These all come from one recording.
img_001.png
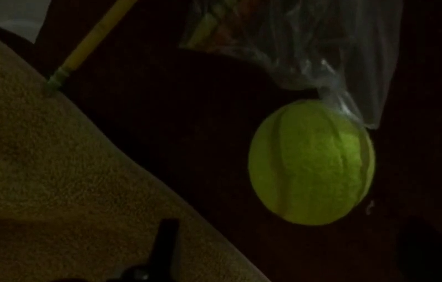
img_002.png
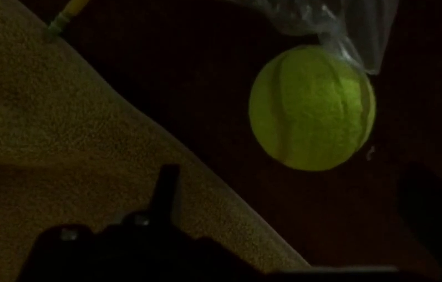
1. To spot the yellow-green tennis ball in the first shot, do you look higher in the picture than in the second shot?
no
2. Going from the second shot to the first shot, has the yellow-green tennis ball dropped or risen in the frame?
dropped
